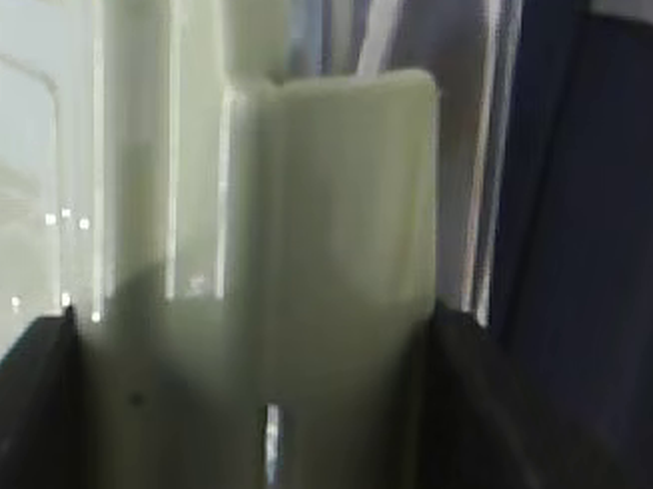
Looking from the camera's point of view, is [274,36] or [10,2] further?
[10,2]

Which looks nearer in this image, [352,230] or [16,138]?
[352,230]

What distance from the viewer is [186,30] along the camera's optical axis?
0.301ft

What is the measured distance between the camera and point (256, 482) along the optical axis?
0.10 metres

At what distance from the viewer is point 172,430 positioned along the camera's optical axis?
0.329 ft

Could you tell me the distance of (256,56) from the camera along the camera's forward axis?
89 millimetres

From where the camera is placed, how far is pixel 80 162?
101 millimetres

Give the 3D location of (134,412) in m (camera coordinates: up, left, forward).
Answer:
(-0.017, 0.020, 0.103)

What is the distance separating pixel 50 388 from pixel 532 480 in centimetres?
4.5

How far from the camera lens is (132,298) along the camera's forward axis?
100mm

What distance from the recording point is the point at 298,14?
0.301 feet

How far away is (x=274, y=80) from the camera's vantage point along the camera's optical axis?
3.54 inches

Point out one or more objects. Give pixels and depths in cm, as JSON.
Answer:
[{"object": "box", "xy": [212, 218], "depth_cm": 9.2}]

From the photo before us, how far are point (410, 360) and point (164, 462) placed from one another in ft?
0.09

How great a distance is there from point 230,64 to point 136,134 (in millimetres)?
13

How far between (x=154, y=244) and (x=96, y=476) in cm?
2.8

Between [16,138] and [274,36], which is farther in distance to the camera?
[16,138]

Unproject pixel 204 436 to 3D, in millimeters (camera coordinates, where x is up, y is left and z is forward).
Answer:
(-19, 12, 98)
